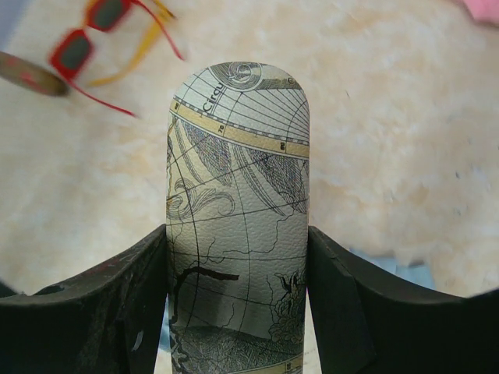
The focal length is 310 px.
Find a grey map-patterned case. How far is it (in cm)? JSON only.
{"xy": [238, 195], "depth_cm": 11.2}
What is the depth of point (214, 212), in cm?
11.3
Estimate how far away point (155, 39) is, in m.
0.42
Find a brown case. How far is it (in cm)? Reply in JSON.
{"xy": [27, 74], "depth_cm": 39.5}
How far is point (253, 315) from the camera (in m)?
0.11
